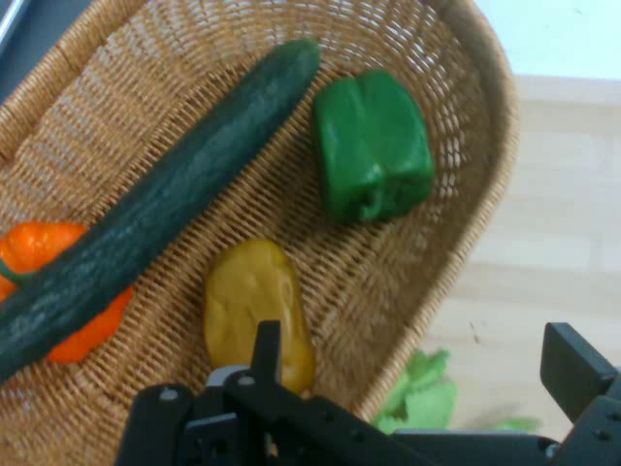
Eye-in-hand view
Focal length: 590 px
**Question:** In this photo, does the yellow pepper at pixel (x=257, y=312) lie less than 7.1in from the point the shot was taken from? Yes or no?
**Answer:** No.

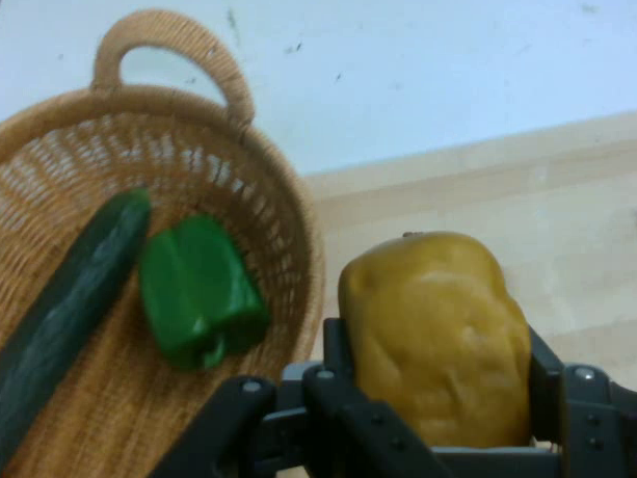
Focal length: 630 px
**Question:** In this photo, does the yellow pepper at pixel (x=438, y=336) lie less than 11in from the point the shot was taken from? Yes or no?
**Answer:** Yes.

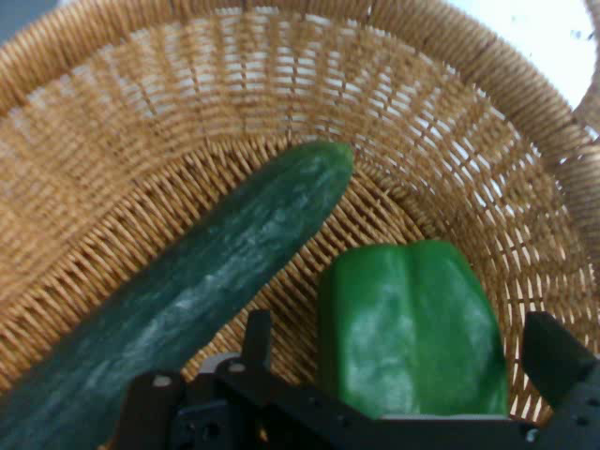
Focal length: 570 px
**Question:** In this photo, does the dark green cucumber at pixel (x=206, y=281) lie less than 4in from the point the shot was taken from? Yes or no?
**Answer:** No.

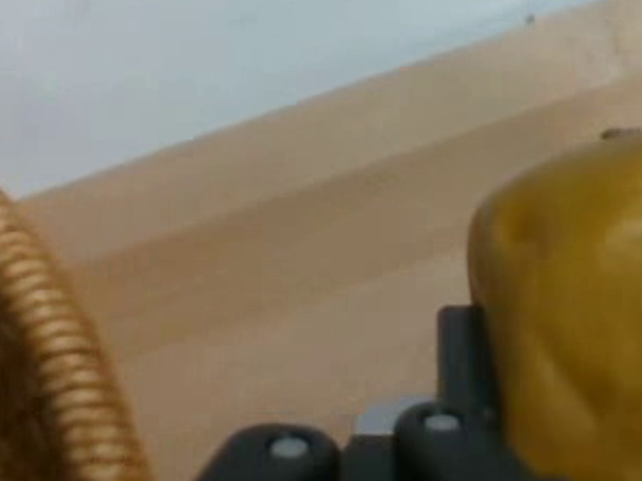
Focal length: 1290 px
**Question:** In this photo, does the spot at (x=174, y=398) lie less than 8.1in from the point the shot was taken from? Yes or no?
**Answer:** No.

